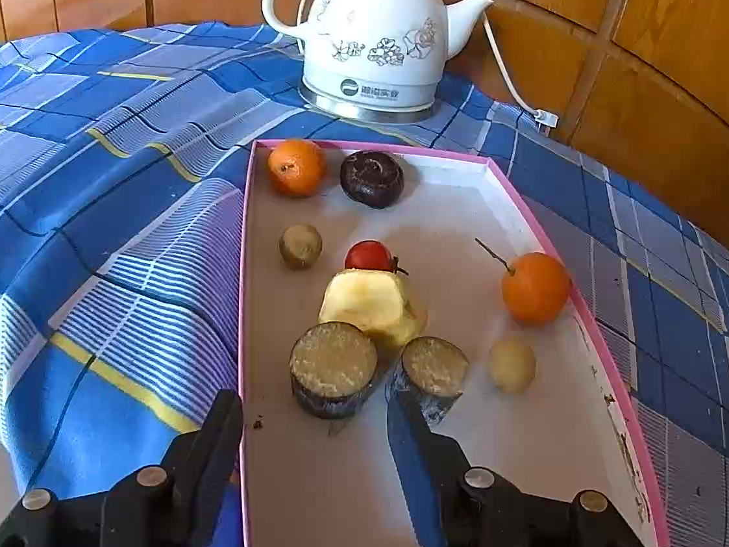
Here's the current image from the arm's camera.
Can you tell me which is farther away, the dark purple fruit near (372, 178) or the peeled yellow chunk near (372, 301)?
The dark purple fruit

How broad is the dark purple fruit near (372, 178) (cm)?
4.4 cm

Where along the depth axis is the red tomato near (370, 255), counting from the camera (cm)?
20.8 cm

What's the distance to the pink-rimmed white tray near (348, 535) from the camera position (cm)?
13.8 cm

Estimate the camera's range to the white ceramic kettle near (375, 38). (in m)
0.305 m

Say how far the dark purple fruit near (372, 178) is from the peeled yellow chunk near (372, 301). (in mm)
116 mm

